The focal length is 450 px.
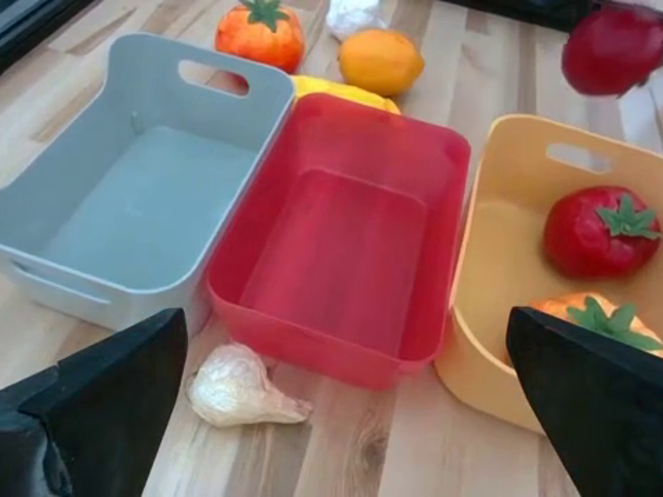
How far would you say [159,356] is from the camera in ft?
0.292

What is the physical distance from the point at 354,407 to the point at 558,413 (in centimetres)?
18.6

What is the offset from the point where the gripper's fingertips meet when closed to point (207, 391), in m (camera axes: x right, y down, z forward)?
(-0.067, 0.053, 0.114)

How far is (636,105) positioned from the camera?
0.500 meters

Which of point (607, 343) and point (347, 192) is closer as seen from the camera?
point (607, 343)

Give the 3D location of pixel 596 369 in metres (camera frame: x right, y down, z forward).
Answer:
(0.046, 0.021, 0.080)

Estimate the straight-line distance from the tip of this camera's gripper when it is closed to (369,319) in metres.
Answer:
0.188

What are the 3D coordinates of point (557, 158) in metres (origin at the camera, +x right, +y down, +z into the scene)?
(0.166, -0.067, 0.340)

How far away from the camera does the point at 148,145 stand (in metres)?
0.356

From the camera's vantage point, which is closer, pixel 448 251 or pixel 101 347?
pixel 101 347

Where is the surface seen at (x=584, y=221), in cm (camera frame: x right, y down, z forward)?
(16.7, -1.8, 30.4)

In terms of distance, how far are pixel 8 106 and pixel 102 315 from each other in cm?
24.6

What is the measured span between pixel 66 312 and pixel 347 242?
191mm

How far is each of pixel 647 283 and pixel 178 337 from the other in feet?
1.056

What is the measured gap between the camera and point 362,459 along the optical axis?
24.7cm

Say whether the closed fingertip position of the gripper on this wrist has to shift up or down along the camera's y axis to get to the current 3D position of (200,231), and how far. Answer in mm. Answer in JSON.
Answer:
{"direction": "up", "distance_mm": 33}

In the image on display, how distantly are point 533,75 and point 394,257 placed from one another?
319 millimetres

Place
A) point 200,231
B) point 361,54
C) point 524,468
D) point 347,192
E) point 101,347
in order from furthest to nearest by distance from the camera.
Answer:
point 361,54, point 347,192, point 200,231, point 524,468, point 101,347

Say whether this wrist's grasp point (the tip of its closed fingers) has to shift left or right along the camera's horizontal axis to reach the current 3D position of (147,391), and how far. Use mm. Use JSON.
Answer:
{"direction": "left", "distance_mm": 40}

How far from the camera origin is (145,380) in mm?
83

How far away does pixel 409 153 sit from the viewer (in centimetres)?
34.2

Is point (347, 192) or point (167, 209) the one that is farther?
point (347, 192)

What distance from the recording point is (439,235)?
306 mm

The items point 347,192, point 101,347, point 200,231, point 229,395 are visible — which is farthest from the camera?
point 347,192

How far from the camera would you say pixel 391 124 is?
1.073 feet

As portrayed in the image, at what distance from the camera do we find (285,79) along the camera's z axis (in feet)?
1.014
